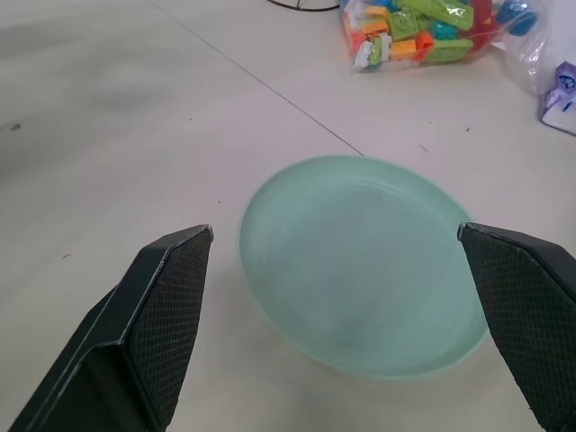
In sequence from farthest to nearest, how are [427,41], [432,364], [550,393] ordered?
[427,41]
[432,364]
[550,393]

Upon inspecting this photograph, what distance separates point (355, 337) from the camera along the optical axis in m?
0.231

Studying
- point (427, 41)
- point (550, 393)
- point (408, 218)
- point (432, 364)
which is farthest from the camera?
point (427, 41)

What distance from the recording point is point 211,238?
10.2cm

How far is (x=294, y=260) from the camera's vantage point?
0.269 metres

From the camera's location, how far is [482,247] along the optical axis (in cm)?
9.0

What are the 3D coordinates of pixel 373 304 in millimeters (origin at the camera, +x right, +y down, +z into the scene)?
(65, 64, 254)

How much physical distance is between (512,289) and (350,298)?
18.2 centimetres

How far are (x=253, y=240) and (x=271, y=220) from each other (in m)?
0.025

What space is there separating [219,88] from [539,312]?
0.410m

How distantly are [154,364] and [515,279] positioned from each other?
77 mm

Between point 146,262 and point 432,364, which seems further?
point 432,364

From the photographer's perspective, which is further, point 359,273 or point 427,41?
point 427,41

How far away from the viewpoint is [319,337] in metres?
0.227

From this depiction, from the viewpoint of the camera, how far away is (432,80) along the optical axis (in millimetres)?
480

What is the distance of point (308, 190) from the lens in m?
0.314

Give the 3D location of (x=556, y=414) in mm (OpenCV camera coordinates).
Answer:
(51, 37, 66)

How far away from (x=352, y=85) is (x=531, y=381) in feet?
1.407

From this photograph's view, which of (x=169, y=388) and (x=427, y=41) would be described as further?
(x=427, y=41)

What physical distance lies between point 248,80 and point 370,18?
17.7cm

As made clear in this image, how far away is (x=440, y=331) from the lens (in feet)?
0.789

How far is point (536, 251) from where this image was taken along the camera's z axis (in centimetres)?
7.3

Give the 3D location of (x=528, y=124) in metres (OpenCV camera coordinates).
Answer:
(0.309, -0.115, 0.442)
